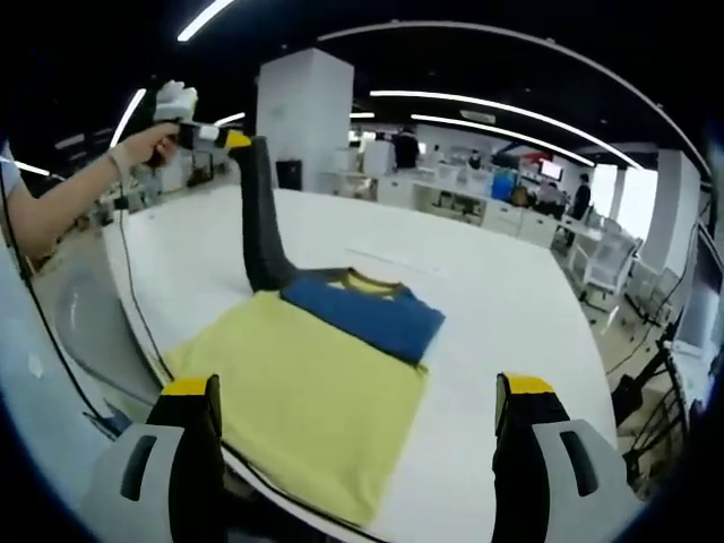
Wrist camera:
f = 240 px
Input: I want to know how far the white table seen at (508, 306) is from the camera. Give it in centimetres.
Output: The depth is 48.1 cm.
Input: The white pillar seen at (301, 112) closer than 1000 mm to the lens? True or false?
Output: false
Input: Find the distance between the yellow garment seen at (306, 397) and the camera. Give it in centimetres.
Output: 27.7 cm, roughly.
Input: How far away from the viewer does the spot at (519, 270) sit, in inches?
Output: 25.6 in from the camera.
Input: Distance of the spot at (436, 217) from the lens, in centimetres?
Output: Maybe 109.2 cm.
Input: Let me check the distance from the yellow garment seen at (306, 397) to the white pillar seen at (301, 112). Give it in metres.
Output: Around 3.204 m.
